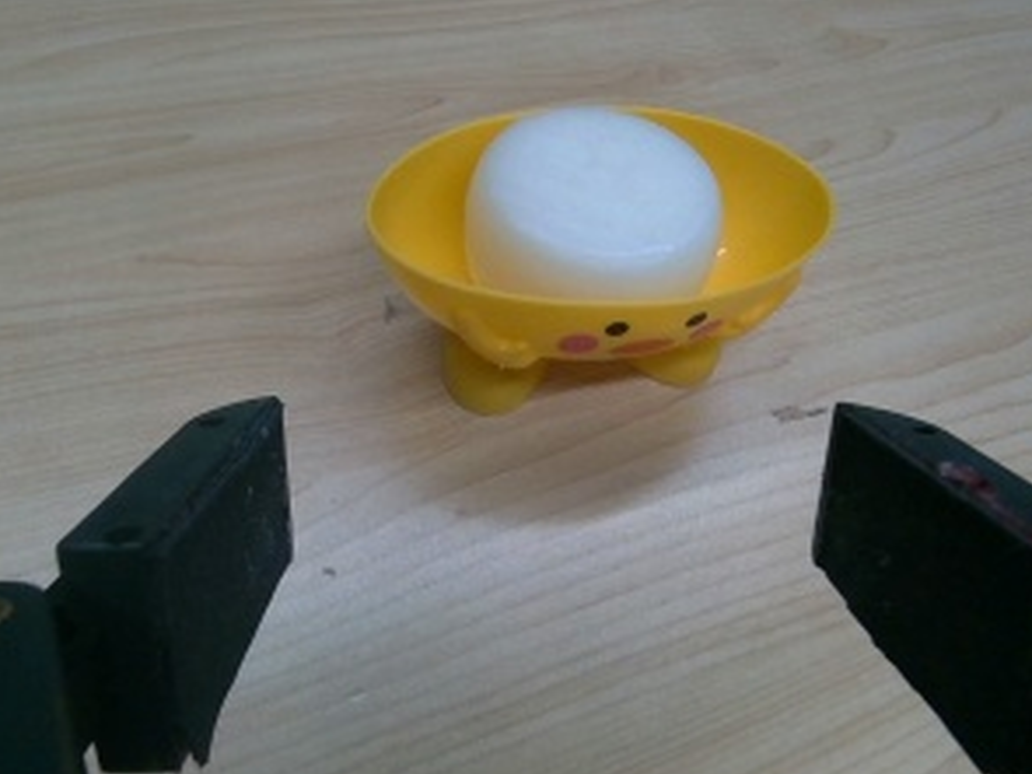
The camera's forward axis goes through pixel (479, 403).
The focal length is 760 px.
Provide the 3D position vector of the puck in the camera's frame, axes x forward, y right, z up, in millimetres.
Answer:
184, 27, 50
